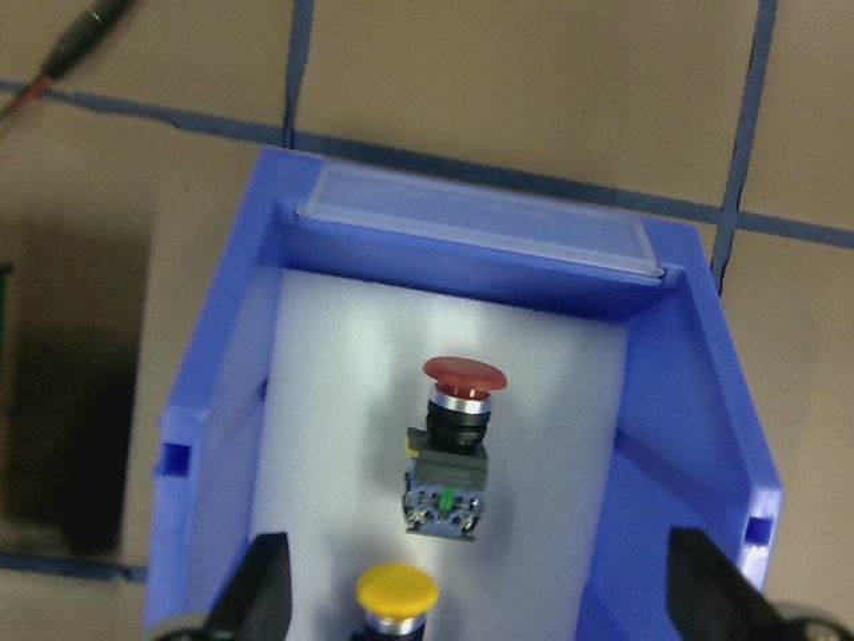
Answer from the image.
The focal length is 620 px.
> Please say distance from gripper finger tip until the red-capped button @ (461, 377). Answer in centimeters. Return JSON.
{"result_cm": 11.5}
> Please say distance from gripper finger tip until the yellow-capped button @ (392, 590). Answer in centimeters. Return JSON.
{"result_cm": 14.4}
